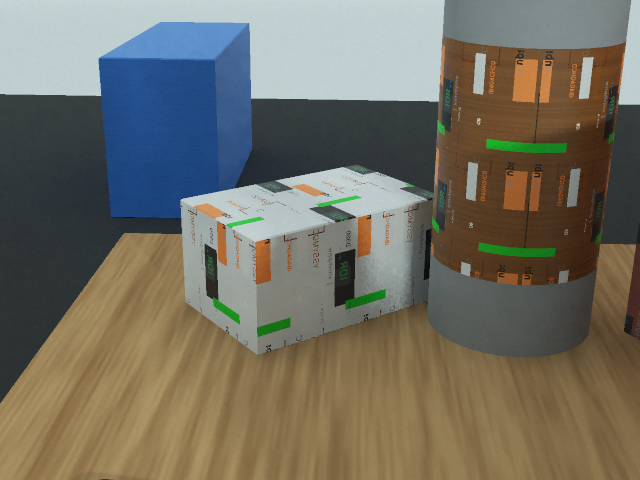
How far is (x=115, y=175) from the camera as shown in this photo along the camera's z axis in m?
2.86

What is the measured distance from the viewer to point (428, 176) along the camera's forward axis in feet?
11.08

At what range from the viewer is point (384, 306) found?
0.49m

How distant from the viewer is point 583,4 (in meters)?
0.39

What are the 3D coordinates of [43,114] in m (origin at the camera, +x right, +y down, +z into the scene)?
(-1.343, -0.610, 4.311)

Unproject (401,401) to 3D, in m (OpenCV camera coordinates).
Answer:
(0.038, 0.075, 0.411)

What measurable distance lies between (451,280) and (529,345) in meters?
0.05

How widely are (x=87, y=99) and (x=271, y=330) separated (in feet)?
14.53

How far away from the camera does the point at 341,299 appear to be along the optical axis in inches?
18.61

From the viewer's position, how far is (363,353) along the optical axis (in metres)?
0.45

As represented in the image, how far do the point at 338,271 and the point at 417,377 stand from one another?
0.235ft

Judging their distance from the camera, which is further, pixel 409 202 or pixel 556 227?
pixel 409 202

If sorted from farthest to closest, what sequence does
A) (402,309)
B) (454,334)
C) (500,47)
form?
(402,309) → (454,334) → (500,47)

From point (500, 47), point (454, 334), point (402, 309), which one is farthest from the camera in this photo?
point (402, 309)

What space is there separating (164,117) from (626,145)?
82.50 inches

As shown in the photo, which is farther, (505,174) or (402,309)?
(402,309)

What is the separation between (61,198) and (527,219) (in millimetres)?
2854

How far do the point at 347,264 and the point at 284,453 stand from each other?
0.13 meters

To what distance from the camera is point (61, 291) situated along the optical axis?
7.731 feet

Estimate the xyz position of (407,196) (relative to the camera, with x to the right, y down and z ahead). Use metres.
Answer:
(0.049, -0.024, 0.494)

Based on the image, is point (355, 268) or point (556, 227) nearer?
point (556, 227)

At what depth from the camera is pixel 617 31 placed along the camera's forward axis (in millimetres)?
407

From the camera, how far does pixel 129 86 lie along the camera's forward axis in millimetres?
2751
